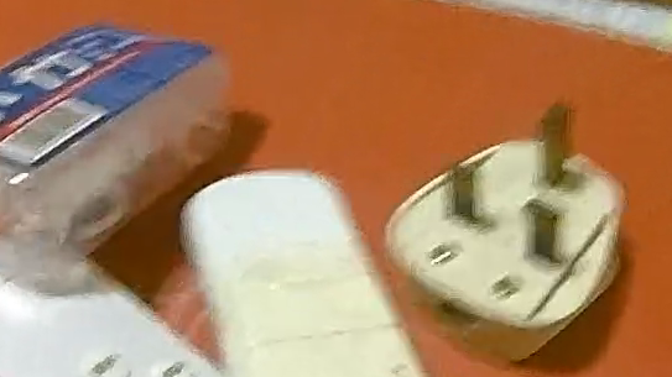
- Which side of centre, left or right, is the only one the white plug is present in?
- Right
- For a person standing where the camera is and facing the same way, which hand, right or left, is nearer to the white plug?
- Right
